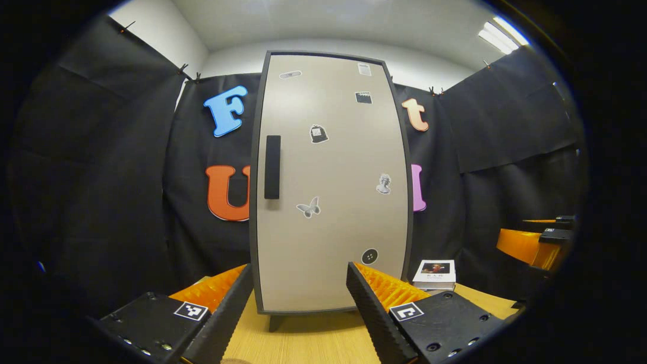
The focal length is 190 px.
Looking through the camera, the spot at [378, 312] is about 7.7 centimeters away.
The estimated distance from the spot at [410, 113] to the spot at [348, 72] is 79.3 centimeters.
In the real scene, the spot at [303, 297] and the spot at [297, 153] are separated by 37.8 centimeters, point to point.
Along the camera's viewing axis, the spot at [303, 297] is 36.8 centimeters out.
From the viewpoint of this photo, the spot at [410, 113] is 106.7 centimeters away.
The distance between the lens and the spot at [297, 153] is 40.3 centimeters.
